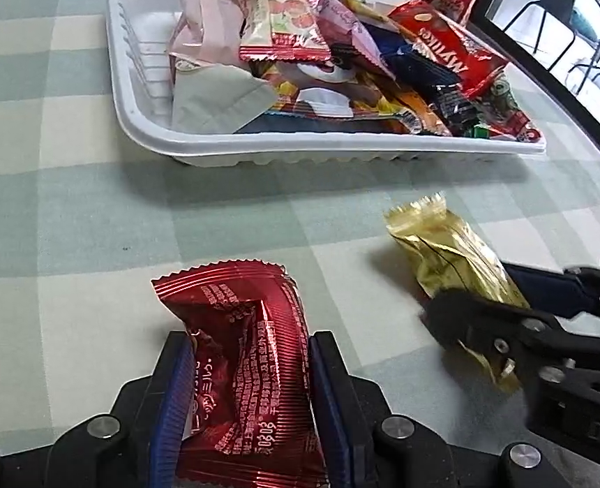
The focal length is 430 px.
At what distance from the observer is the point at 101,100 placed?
198 millimetres

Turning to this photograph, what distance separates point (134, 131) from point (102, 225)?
39 mm

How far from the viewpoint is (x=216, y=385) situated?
11.4cm

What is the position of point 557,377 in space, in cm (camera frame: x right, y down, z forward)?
(7.4, 3.8, 10.3)

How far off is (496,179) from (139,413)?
0.861 feet

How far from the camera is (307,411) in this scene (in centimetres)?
10.7

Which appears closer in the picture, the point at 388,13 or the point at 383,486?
the point at 383,486

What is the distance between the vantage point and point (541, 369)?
0.355 ft

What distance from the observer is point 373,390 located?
9.2 cm

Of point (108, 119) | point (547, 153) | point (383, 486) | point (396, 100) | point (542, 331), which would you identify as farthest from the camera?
point (547, 153)

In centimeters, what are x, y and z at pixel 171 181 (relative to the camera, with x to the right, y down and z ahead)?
(-5.5, -2.7, 17.9)

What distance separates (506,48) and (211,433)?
292.9cm

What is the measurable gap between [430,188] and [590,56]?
311.2cm

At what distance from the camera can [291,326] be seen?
4.57 inches

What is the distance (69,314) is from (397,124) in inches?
7.03

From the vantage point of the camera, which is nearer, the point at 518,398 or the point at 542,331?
the point at 542,331

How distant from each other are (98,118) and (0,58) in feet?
0.309

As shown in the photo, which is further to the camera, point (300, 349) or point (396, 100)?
point (396, 100)

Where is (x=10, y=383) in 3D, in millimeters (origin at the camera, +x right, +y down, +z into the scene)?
(-89, 45, 107)

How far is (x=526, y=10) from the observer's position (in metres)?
2.382

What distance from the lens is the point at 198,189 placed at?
0.595 feet

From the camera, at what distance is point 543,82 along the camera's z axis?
7.296ft

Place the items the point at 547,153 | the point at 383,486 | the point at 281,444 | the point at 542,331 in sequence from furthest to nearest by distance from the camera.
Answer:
the point at 547,153 > the point at 542,331 > the point at 281,444 > the point at 383,486
